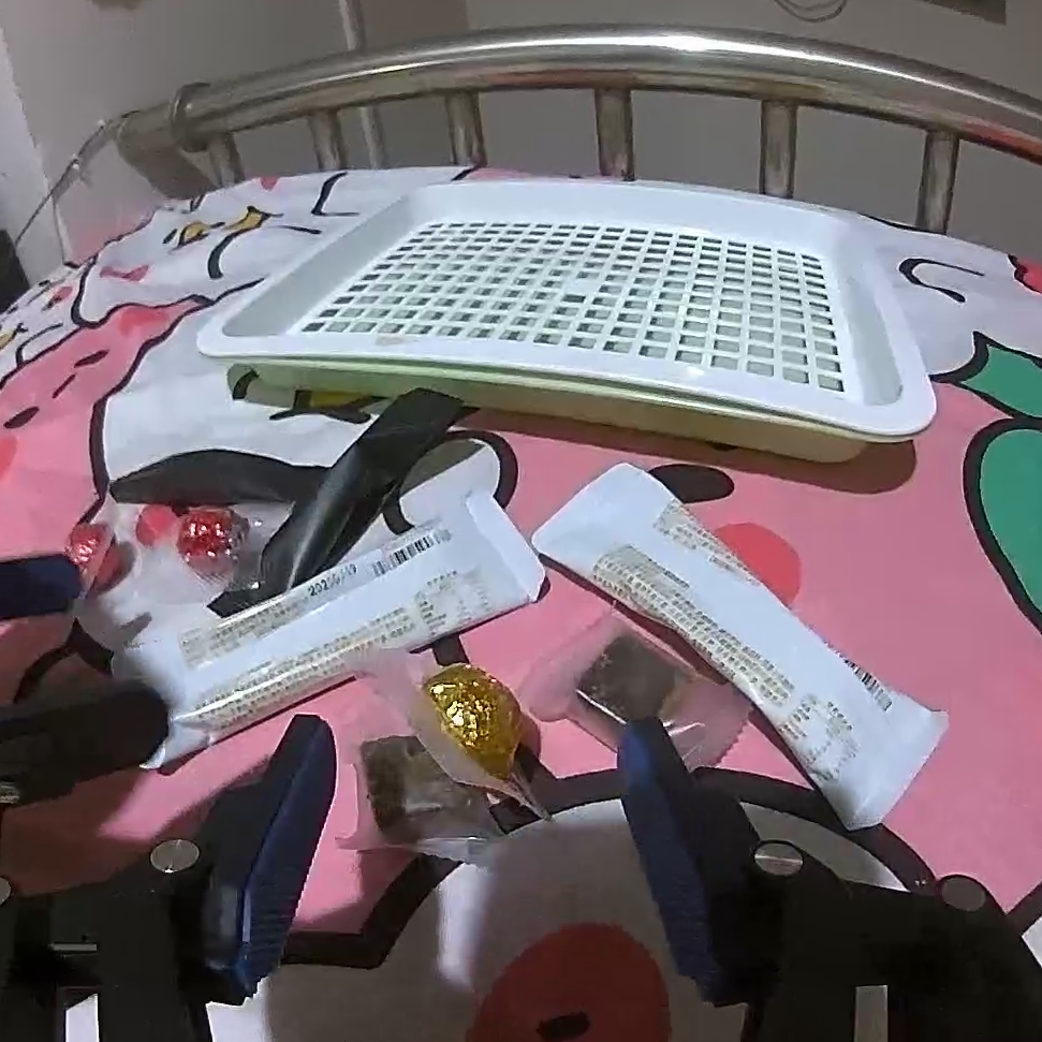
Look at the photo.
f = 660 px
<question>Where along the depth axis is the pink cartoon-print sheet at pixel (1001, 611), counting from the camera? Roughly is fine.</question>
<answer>The pink cartoon-print sheet at pixel (1001, 611) lies at roughly 16 cm from the camera.</answer>
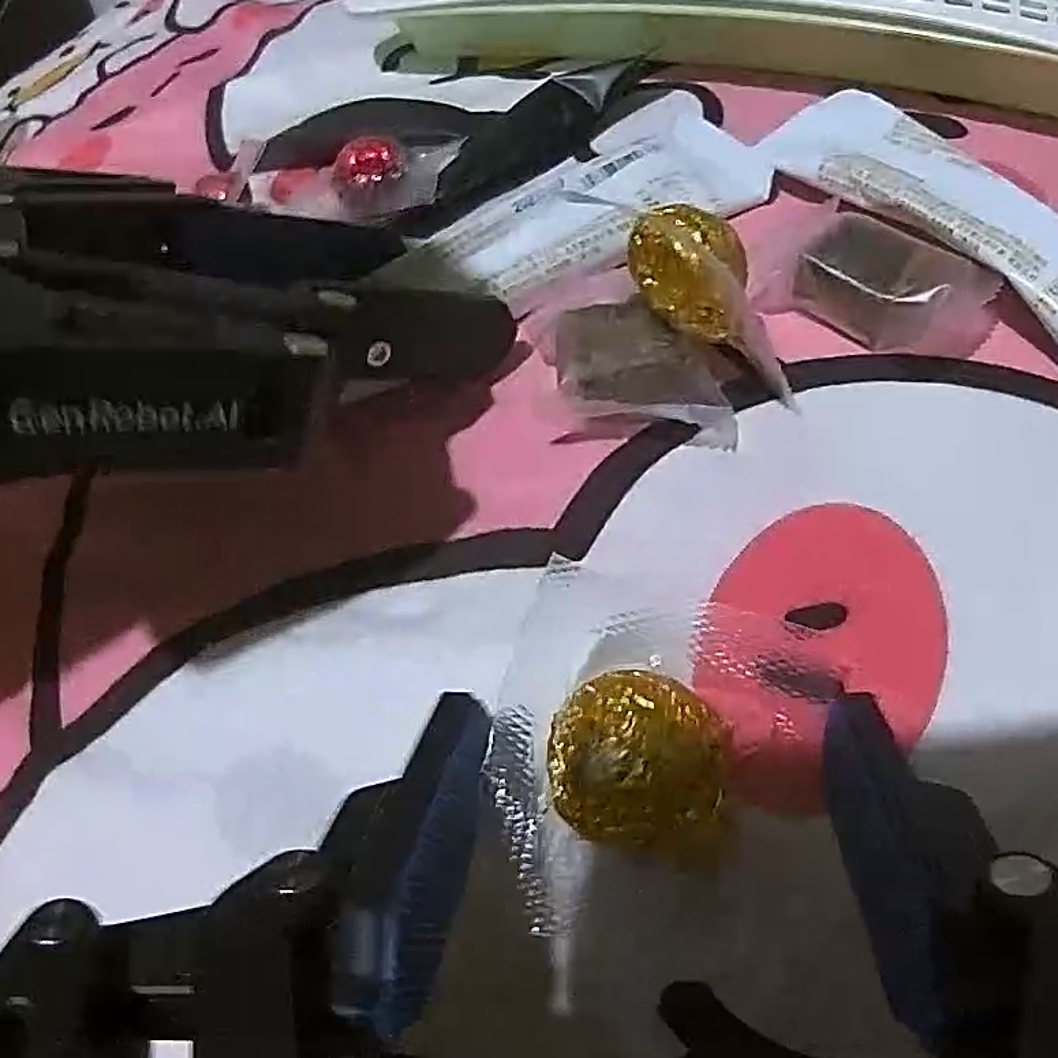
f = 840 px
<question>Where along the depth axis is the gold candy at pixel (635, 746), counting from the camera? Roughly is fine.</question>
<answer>The gold candy at pixel (635, 746) lies at roughly 11 cm from the camera.</answer>
